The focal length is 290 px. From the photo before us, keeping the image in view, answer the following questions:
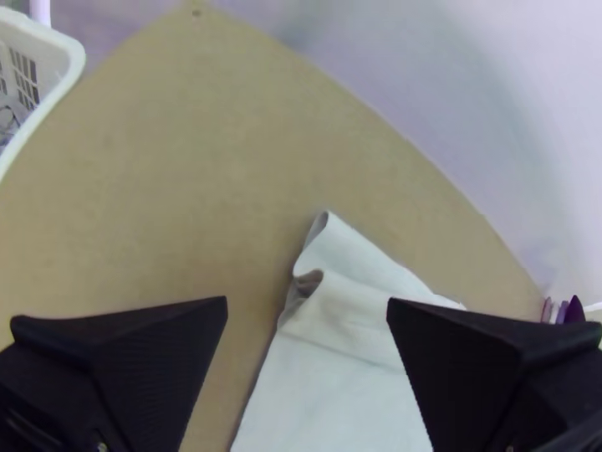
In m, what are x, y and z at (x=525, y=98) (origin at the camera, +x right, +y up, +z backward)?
(0.324, 0.188, -0.293)

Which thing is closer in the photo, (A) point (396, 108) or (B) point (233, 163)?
(B) point (233, 163)

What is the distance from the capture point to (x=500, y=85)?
29.9 centimetres

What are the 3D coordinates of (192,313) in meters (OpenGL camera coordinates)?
(-0.033, -0.026, -0.080)

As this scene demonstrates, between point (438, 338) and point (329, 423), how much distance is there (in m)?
0.179

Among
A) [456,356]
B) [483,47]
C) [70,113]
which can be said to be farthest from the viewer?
[483,47]

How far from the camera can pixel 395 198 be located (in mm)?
302

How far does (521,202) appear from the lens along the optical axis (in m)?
0.460

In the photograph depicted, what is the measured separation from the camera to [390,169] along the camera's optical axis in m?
0.311

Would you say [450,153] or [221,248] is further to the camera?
[450,153]

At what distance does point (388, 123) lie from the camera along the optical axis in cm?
33.7

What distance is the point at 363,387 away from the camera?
0.217 m

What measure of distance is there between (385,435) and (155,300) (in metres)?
0.239

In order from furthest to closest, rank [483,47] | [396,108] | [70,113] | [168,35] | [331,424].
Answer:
[396,108]
[483,47]
[168,35]
[331,424]
[70,113]

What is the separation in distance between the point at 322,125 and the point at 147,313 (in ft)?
0.821

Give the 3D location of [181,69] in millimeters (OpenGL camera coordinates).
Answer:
(-106, 139, -214)

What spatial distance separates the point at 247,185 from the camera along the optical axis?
218mm

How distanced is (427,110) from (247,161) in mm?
314

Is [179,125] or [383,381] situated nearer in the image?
[179,125]

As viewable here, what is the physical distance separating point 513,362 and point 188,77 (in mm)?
275

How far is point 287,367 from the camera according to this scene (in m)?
0.193

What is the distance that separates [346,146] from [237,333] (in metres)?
0.205

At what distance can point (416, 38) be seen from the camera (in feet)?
0.967
